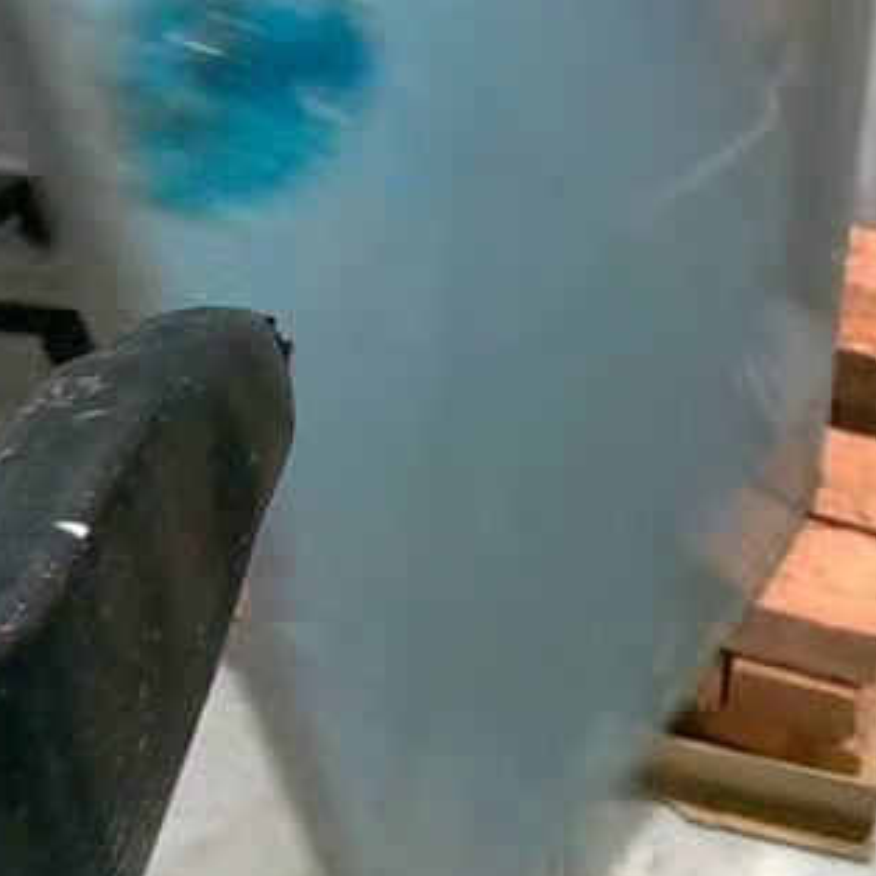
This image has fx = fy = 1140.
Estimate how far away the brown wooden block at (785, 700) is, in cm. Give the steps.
Physical size ≈ 9.3 cm
Edges: (729, 686), (855, 719)
Apparent size = √((855 - 729)² + (719 - 686)²) = 130 px
Depth = focal length · physical size / apparent size = 1140 · 9.3 / 130 = 81.6 cm
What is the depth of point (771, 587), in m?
0.800
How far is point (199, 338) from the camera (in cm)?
8.7
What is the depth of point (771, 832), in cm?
85.0
